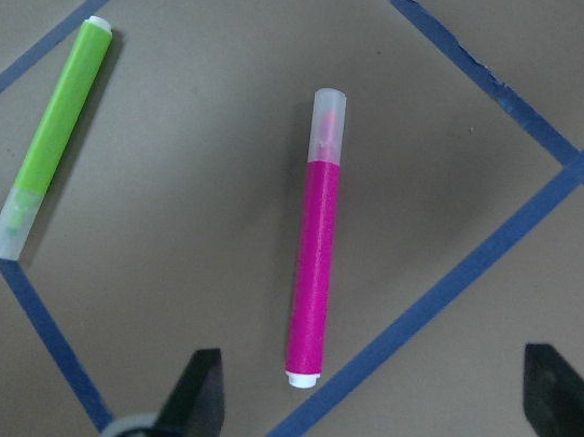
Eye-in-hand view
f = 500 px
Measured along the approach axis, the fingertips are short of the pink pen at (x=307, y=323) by 2 in.
